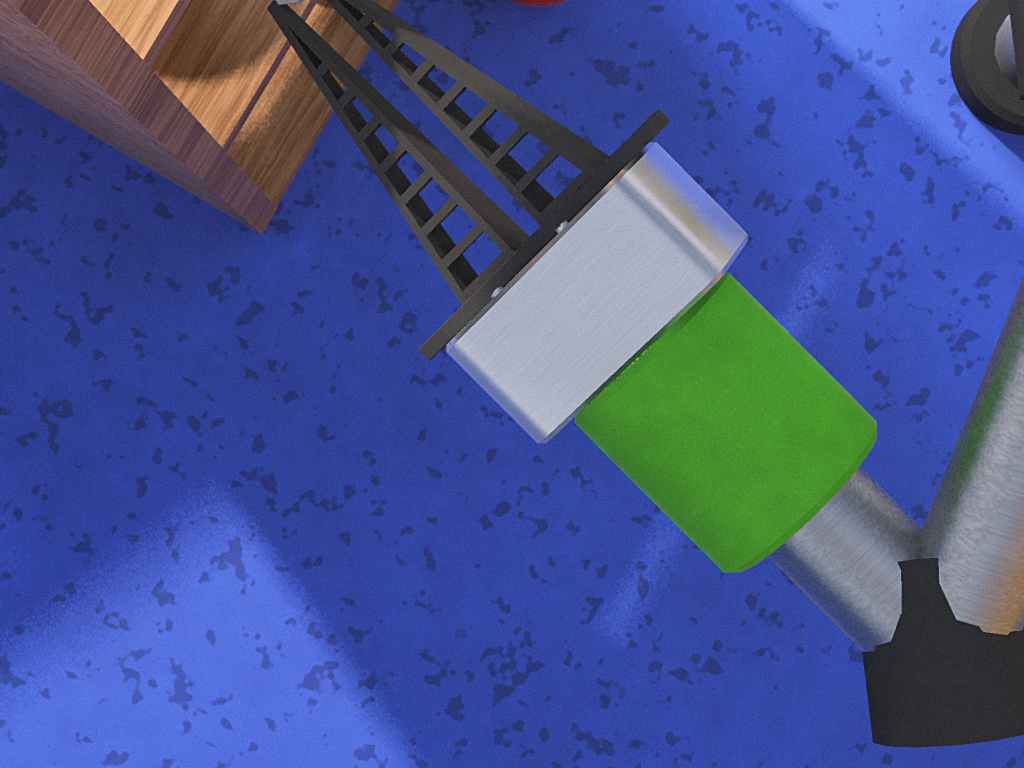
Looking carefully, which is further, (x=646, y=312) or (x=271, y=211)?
(x=271, y=211)

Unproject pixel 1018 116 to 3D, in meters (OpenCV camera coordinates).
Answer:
(0.249, -0.131, 1.119)

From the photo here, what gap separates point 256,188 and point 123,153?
122 millimetres

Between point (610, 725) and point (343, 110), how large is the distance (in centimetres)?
45.4

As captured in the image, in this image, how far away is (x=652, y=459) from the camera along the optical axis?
768 mm

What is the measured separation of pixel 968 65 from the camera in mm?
1121

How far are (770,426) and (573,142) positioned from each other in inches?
4.63

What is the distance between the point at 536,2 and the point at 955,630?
1.518 feet

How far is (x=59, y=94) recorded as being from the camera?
0.920 m

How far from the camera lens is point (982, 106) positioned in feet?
3.695

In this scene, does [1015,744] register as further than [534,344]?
Yes

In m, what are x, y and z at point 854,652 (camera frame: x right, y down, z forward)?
(0.172, 0.135, 1.144)

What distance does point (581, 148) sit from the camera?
0.776 m

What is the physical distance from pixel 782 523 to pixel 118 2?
27.6 centimetres

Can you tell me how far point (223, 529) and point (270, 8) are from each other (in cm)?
41.5

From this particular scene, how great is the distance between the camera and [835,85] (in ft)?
3.785

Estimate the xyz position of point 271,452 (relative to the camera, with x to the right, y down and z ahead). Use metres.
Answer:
(-0.121, 0.034, 1.147)

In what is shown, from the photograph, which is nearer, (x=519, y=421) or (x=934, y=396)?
(x=519, y=421)

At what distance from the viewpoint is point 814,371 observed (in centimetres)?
77.6

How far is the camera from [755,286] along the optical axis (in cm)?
115.0

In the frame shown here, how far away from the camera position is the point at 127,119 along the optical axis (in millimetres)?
803
